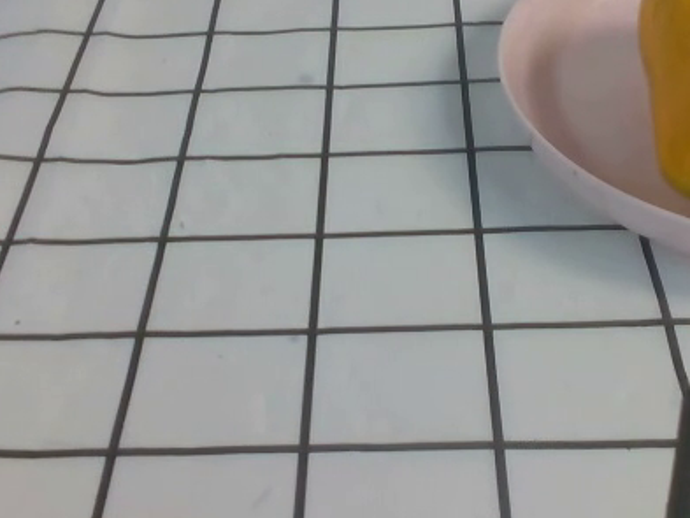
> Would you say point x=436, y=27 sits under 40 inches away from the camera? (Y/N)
Y
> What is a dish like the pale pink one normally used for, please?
Holding or serving food.
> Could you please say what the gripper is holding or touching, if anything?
The gripper doesn't appear to be holding or touching anything in view.
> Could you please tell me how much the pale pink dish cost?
Can't tell from the photo.
